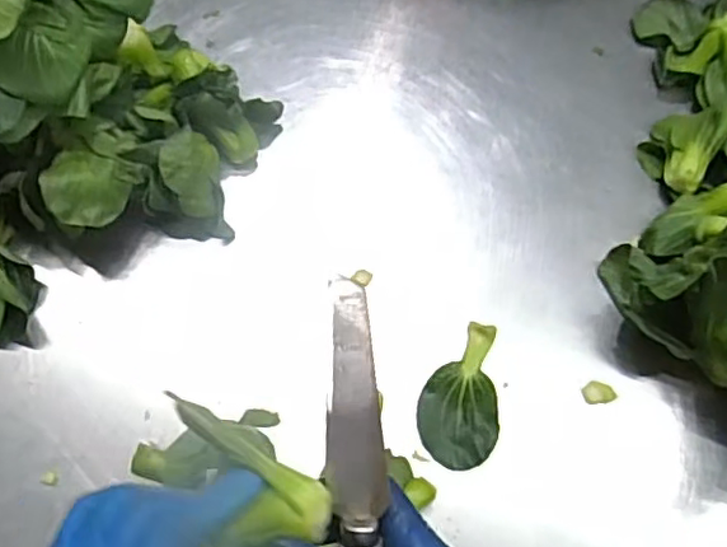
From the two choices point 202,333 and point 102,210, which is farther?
point 202,333

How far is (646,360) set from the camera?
53.0 centimetres

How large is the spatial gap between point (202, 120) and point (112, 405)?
0.211 meters

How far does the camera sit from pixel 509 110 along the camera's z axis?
1.972ft

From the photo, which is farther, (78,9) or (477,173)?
(477,173)

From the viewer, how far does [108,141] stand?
0.495 m

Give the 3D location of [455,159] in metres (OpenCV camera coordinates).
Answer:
(0.075, -0.093, 0.585)

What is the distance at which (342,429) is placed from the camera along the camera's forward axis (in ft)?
1.627

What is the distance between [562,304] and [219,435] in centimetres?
32.2

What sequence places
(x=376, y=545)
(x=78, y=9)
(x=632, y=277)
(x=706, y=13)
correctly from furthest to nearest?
(x=706, y=13), (x=632, y=277), (x=78, y=9), (x=376, y=545)

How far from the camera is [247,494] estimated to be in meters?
0.304

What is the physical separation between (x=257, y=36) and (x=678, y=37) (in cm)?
36.8

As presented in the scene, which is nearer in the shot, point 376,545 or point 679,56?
point 376,545

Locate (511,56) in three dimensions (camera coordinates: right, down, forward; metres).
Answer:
(0.129, -0.188, 0.622)

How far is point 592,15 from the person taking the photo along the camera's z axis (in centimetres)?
64.6

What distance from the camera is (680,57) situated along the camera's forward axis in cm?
61.3

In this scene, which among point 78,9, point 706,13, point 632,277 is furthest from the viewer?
point 706,13

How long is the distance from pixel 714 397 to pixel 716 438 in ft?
0.092

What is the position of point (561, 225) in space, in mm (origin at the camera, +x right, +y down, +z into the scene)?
(156, -38, 570)

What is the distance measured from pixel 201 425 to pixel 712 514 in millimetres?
367

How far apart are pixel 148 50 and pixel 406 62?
21.3 centimetres

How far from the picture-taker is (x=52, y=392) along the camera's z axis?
19.43 inches

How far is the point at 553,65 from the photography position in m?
0.623
